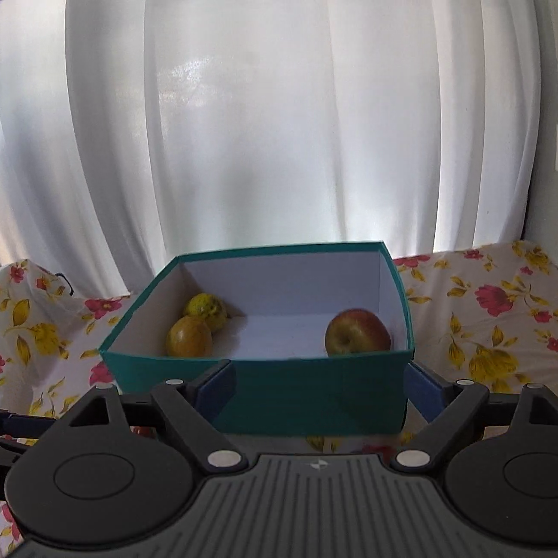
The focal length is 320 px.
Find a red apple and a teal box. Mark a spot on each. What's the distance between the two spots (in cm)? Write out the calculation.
Red apple: at (356, 330), depth ≈ 32.2 cm
Teal box: at (282, 295), depth ≈ 44.7 cm
Offset in the image plane ≈ 9.5 cm
Depth offset = 44.7 - 32.2 = 12.5 cm
Straight-line distance = √(offset in the image plane² + depth offset²) = √(9.5² + 12.5²) = 15.7 cm
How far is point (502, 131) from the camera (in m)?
0.48
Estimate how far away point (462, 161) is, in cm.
49.3
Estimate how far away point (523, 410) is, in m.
0.07
